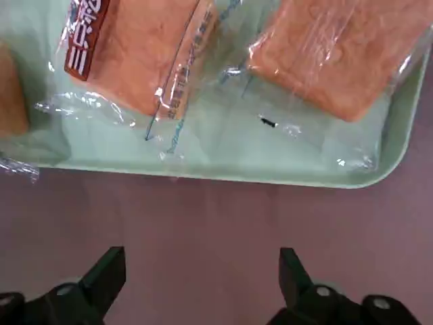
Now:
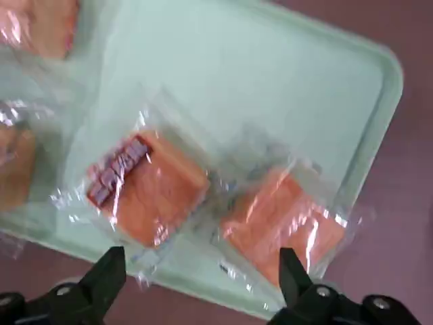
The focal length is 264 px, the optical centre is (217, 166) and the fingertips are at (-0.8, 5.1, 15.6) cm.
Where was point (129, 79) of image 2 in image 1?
out of view
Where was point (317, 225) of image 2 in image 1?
out of view
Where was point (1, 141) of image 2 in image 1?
out of view
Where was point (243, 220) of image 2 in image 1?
[274, 25]
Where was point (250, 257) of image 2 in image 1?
[295, 82]
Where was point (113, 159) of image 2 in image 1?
[77, 6]
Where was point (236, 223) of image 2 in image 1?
[264, 35]
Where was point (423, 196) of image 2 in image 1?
out of view
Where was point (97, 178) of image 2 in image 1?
[69, 41]
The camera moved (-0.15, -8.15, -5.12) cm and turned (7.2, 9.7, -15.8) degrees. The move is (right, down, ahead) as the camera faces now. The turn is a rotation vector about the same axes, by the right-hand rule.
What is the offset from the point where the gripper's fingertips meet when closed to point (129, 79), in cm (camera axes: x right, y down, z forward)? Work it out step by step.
In image 1: out of view, so can't triangulate
Estimated depth ≈ 23.0 cm
Right of the camera = (x − centre x) × depth ÷ focal length = (129 − 217) × 23.0 ÷ 264 = -7.7 cm
Down from the camera = (y − centre y) × depth ÷ focal length = (79 − 166) × 23.0 ÷ 264 = -7.6 cm
Offset = (right, down, depth) − fingertips = (-7.7, -7.6, 23.0) − (-0.8, 5.1, 15.6) = (-6.9, -12.7, 7.4) cm
If I closed now, would that point be between the fingertips? no
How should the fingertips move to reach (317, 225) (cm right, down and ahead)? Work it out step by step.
In image 1: out of view, so can't triangulate
Estimated depth ≈ 19.0 cm
Right of the camera = (x − centre x) × depth ÷ focal length = (317 − 217) × 19.0 ÷ 264 = 7.2 cm
Down from the camera = (y − centre y) × depth ÷ focal length = (225 − 166) × 19.0 ÷ 264 = 4.2 cm
Offset = (right, down, depth) − fingertips = (7.2, 4.2, 19.0) − (-0.8, 5.1, 15.6) = (8.0, -0.9, 3.4) cm
If I closed now, would that point be between the fingertips? no
